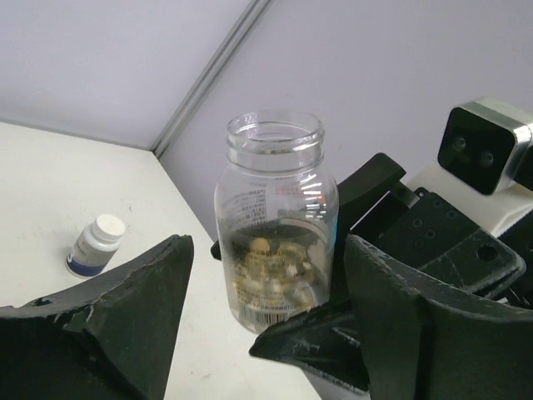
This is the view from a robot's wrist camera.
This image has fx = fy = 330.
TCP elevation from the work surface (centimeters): 32.5
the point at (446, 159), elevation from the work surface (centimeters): 40.8
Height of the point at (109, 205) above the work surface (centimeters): 0.0
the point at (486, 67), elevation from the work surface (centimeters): 57.6
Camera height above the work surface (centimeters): 39.1
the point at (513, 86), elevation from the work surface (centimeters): 57.6
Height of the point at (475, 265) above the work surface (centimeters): 37.9
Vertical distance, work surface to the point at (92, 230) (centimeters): 7.4
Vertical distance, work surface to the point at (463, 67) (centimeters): 55.8
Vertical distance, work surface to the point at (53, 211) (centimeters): 0.0
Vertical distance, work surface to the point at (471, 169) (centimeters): 41.1
